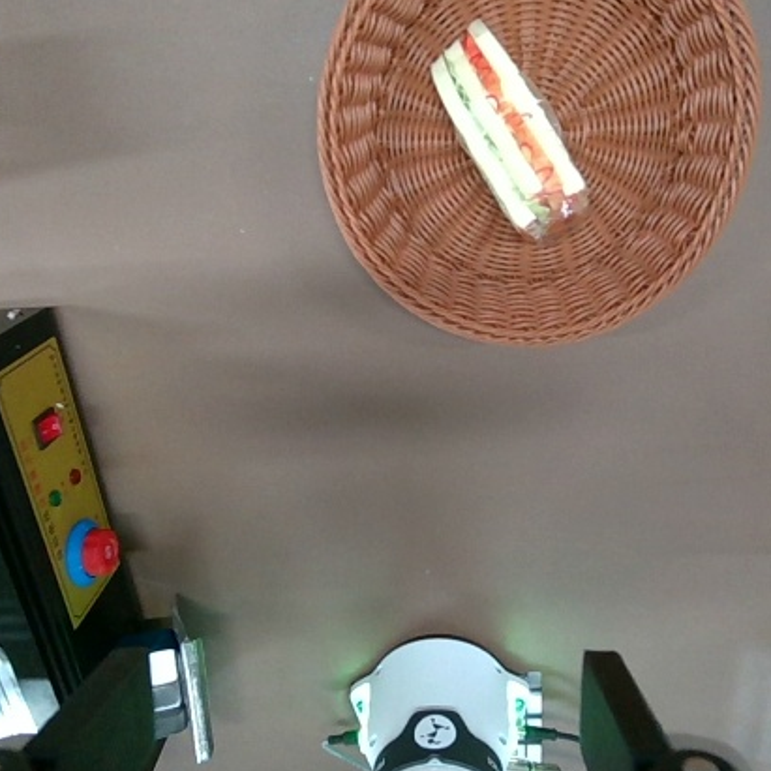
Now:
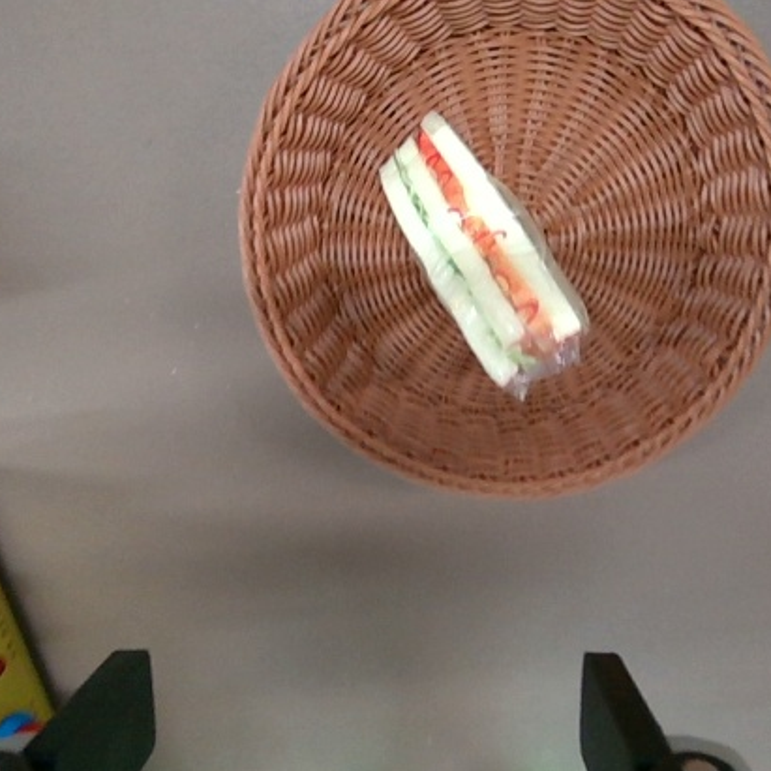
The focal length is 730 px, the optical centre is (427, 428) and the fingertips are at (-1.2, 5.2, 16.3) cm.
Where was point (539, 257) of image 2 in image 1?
[556, 134]
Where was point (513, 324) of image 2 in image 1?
[533, 182]
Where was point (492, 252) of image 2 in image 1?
[519, 129]
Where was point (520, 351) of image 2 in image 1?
[538, 202]
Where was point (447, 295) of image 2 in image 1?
[482, 162]
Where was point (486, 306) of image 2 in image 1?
[513, 169]
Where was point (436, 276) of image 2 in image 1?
[474, 147]
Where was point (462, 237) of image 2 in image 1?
[496, 117]
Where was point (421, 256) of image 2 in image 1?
[462, 133]
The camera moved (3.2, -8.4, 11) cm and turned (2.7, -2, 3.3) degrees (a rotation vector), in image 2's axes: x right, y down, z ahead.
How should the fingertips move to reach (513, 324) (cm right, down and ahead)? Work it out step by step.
Match in image 1: (533, 182)
Lens distortion: small
Corrected for the turn = (533, 182) rotated by (-2.7, 2, -3.3) degrees = (544, 212)
Disparity in y = 212 - 324 = -112 px
Pixels from centre = 212 - 428 = -216 px
Depth = (focal length × move down - pixels from centre × move ahead) / disparity = (730 × (-8.4) - (-216) × 11) / (-112) = (-6132 - (-2376)) / (-112) = -3756 / (-112) = 33.5 cm
Right of the camera = (x - centre x) × depth / focal length = (513 - 427) × 33.5 / 730 = 3.9 cm
Down from the camera = (y - centre y) × depth / focal length = (324 - 428) × 33.5 / 730 = -4.8 cm
Offset = (right, down, depth) - fingertips = (3.9, -4.8, 33.5) - (-1.2, 5.2, 16.3) = (5.1, -10.0, 17.2) cm
Would closing now pinch that exact spot? no
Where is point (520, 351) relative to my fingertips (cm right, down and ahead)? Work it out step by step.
Match in image 1: (538, 202)
Lens distortion: small
Corrected for the turn = (538, 202) rotated by (-2.7, 2, -3.3) degrees = (550, 231)
Disparity in y = 231 - 351 = -120 px
Pixels from centre = 231 - 428 = -197 px
Depth = (focal length × move down - pixels from centre × move ahead) / disparity = (730 × (-8.4) - (-197) × 11) / (-120) = (-6132 - (-2167)) / (-120) = -3965 / (-120) = 33.0 cm
Right of the camera = (x - centre x) × depth / focal length = (520 - 427) × 33.0 / 730 = 4.2 cm
Down from the camera = (y - centre y) × depth / focal length = (351 - 428) × 33.0 / 730 = -3.5 cm
Offset = (right, down, depth) - fingertips = (4.2, -3.5, 33.0) - (-1.2, 5.2, 16.3) = (5.4, -8.7, 16.7) cm
Would closing now pinch that exact spot? no
